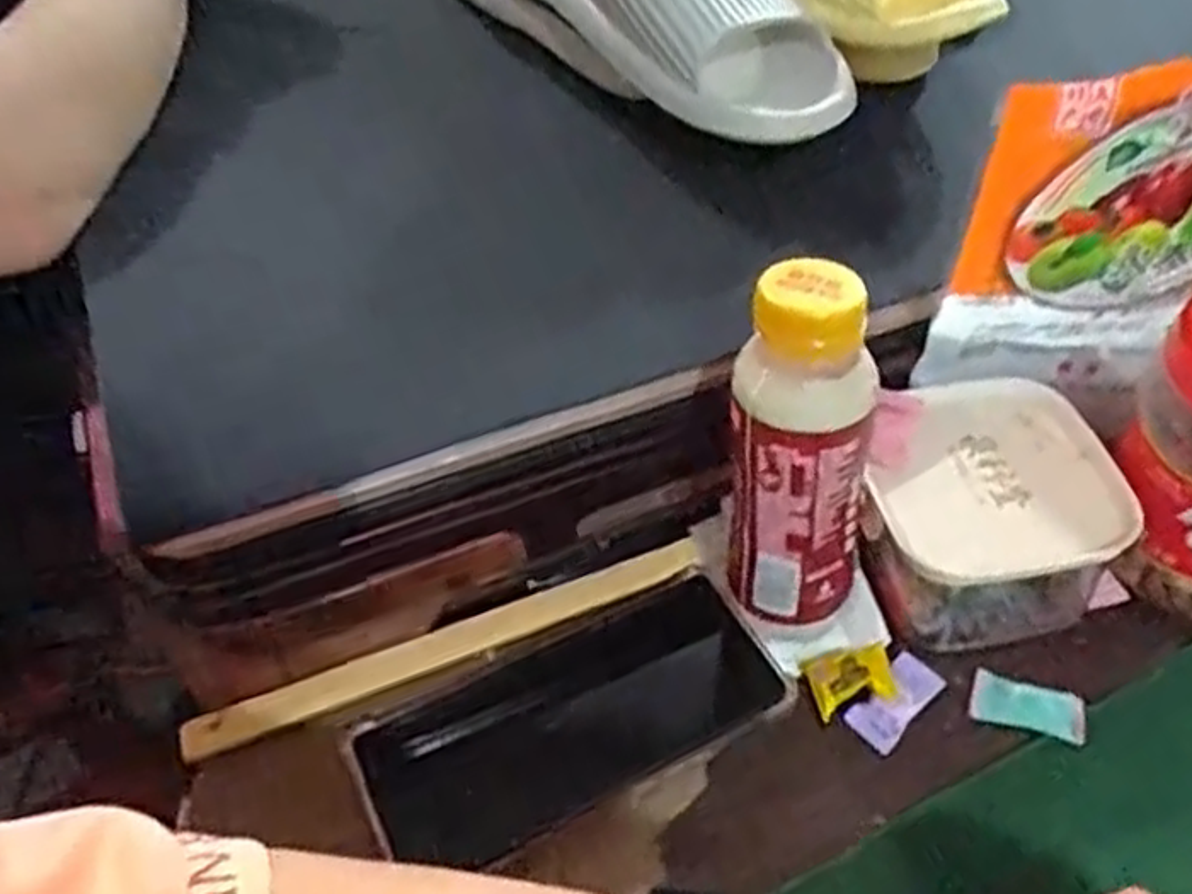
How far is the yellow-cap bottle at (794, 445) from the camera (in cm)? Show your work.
Edge pixels: (813, 257), (787, 633)
Real size ≈ 15.1 cm
Apparent size = √((813 - 787)² + (633 - 257)²) = 377 px
Focal length ≈ 1060 px
Distance = focal length · real size / apparent size = 1060 · 15.1 / 377 = 42.5 cm
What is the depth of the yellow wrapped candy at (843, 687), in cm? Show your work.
Edge pixels: (811, 694), (891, 665)
Real size ≈ 3.6 cm
Apparent size = √((891 - 811)² + (694 - 665)²) = 85 px
Distance = focal length · real size / apparent size = 1060 · 3.6 / 85 = 44.9 cm
